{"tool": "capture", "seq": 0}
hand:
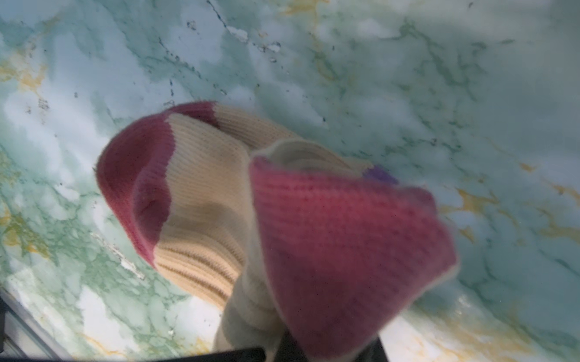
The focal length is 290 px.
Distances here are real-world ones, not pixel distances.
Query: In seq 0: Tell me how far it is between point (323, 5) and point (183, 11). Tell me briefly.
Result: Close to 6.4 cm.
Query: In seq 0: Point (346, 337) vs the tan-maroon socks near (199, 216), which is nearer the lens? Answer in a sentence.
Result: Point (346, 337) is closest.
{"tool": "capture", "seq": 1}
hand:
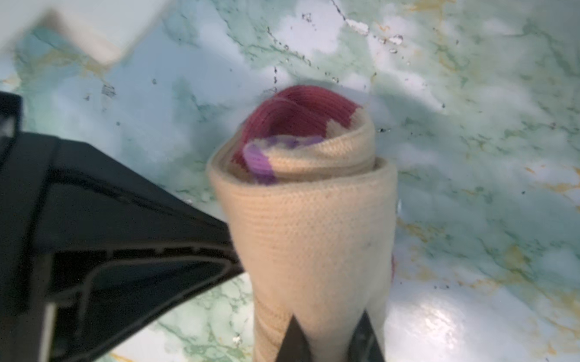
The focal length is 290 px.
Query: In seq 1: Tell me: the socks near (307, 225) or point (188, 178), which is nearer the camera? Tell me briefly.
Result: The socks near (307, 225), I think.
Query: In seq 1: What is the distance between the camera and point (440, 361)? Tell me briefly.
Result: 12.4 cm, roughly.
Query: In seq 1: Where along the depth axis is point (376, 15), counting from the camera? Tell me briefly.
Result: Somewhere near 11.5 cm.
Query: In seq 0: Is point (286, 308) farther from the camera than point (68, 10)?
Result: no
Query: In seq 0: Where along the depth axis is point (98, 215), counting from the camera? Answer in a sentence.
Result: It's roughly 18.5 cm from the lens.
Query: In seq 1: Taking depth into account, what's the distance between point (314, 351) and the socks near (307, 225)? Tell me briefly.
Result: 3.1 cm
